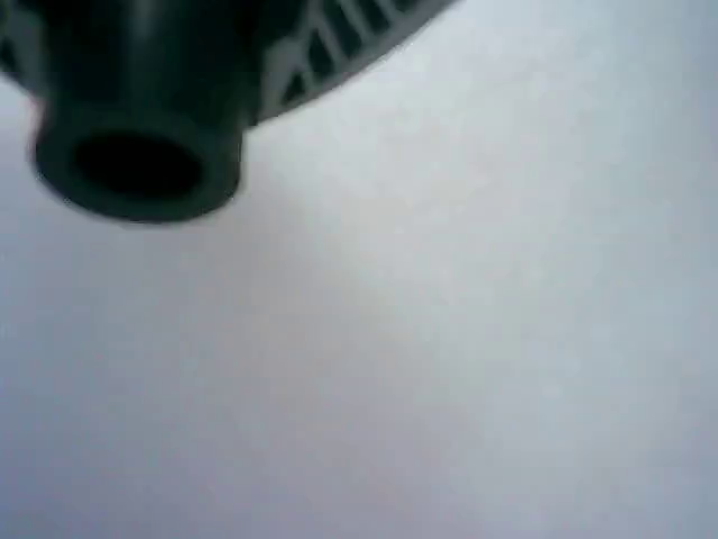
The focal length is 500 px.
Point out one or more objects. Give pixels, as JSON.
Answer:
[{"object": "black sleeve", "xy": [140, 157]}]

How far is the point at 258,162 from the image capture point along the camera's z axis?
0.137 meters
